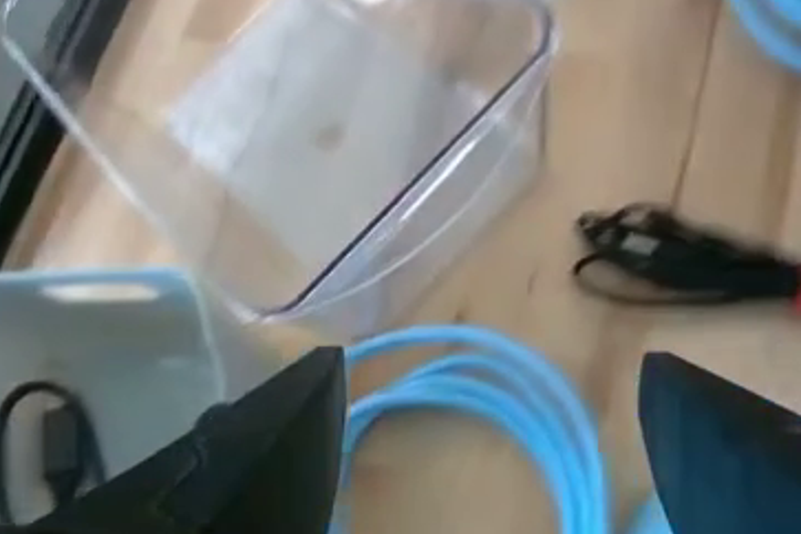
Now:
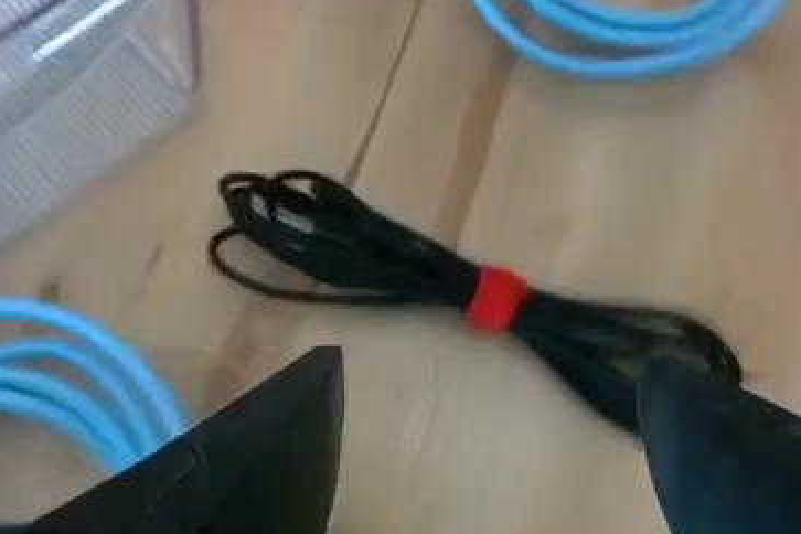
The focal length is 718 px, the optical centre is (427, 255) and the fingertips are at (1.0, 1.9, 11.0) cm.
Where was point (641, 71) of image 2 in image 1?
out of view
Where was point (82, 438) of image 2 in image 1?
[503, 418]
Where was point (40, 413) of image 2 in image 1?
[470, 404]
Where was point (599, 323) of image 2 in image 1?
out of view
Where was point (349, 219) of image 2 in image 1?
[680, 240]
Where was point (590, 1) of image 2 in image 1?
out of view
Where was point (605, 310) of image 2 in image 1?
out of view
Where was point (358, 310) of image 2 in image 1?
[701, 308]
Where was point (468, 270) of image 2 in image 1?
[791, 269]
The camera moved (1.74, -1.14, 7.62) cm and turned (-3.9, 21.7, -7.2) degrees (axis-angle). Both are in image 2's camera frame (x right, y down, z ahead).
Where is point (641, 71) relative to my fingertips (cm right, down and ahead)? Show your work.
In image 1: out of view, so can't triangulate
Estimated depth: about 28.3 cm
Right of the camera = (x - centre x) * depth / focal length = (641 - 427) * 28.3 / 718 = 8.4 cm
Down from the camera = (y - centre y) * depth / focal length = (71 - 255) * 28.3 / 718 = -7.3 cm
From the fingertips = (right, down, depth) - fingertips = (8.4, -7.3, 28.3) - (1.0, 1.9, 11.0) = (7.4, -9.2, 17.3) cm
Between the fingers? no
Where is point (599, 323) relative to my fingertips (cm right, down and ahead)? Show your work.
In image 1: out of view, so can't triangulate
Estimated depth: about 24.6 cm
Right of the camera = (x - centre x) * depth / focal length = (599 - 427) * 24.6 / 718 = 5.9 cm
Down from the camera = (y - centre y) * depth / focal length = (323 - 255) * 24.6 / 718 = 2.3 cm
From the fingertips = (right, down, depth) - fingertips = (5.9, 2.3, 24.6) - (1.0, 1.9, 11.0) = (4.9, 0.4, 13.6) cm
Between the fingers? no
